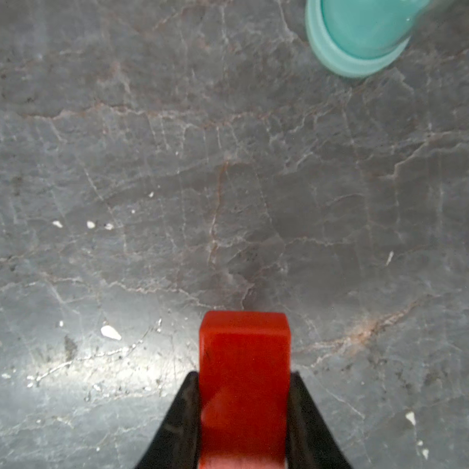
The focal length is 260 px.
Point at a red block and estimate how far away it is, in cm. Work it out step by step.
Location: (244, 341)
Edges: (199, 389), (288, 391)
Apparent size = sqrt((288 - 199)^2 + (391 - 389)^2) = 89 px
Physical size ≈ 2.7 cm
Distance from the camera = focal length * physical size / apparent size = 260 * 2.7 / 89 = 7.9 cm
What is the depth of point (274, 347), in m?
0.078
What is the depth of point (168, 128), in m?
0.109
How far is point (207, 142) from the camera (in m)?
0.111
